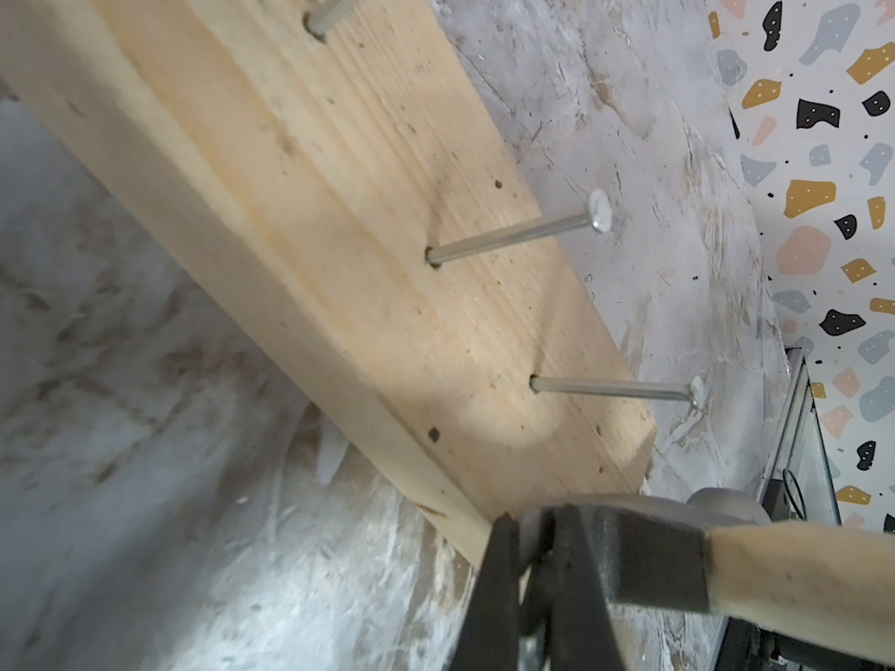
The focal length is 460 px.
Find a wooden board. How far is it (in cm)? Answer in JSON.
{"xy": [299, 157], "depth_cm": 8.9}
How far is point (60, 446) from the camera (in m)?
0.087
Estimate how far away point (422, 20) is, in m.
0.116
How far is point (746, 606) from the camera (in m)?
0.102
